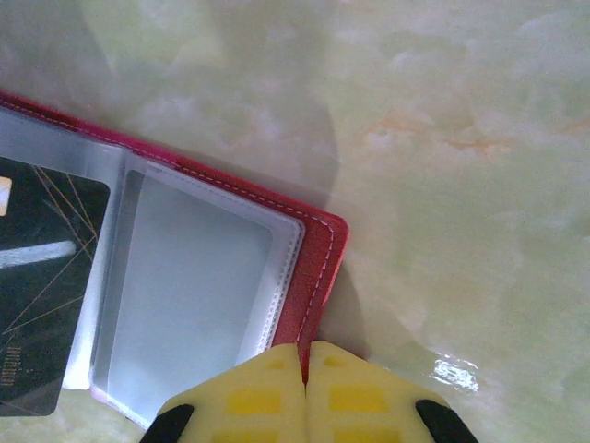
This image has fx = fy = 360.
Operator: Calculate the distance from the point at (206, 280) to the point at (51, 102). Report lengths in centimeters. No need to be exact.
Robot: Just about 9 centimeters.
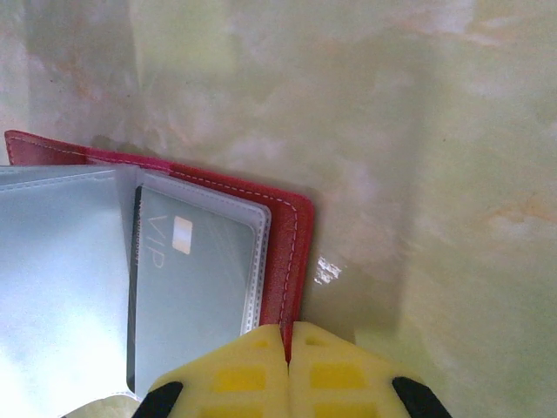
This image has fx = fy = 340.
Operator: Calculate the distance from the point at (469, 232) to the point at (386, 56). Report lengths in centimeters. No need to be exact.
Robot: Just about 4 centimeters.
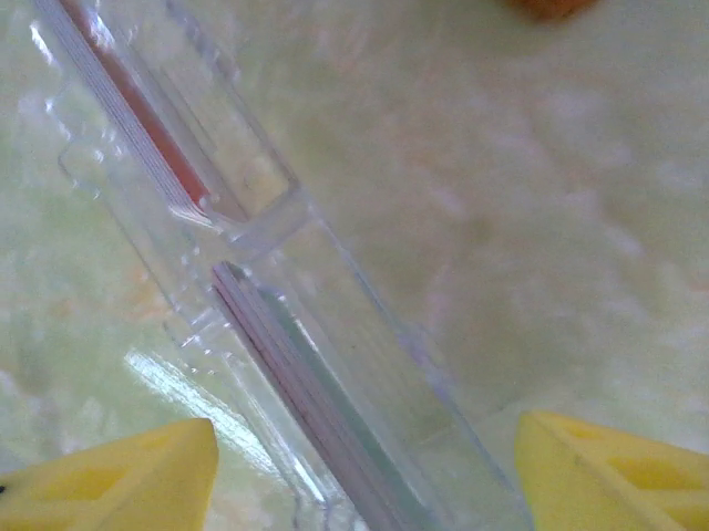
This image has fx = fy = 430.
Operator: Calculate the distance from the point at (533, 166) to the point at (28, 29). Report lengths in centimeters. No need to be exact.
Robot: Just about 26 centimeters.
